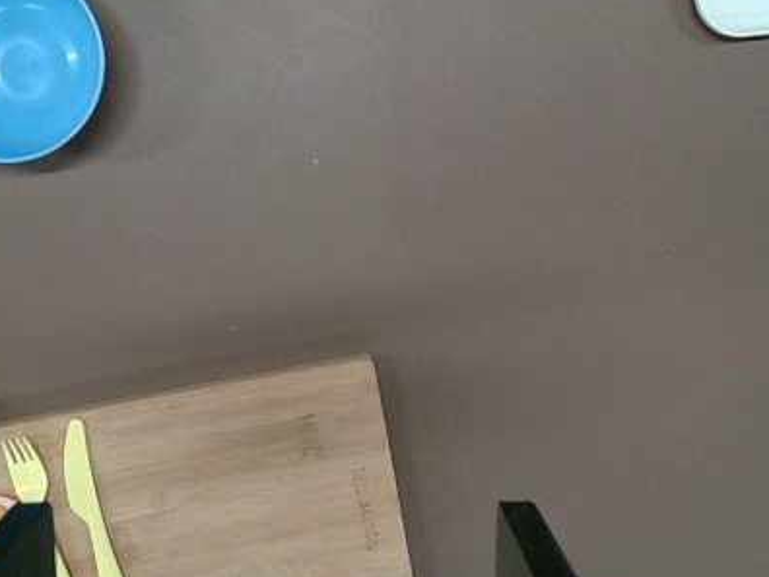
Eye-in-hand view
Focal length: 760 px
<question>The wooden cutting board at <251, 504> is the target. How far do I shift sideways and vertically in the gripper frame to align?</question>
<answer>left 4.6 cm, down 17.8 cm</answer>
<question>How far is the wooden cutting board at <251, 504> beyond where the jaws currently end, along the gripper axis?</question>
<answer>39.4 cm</answer>
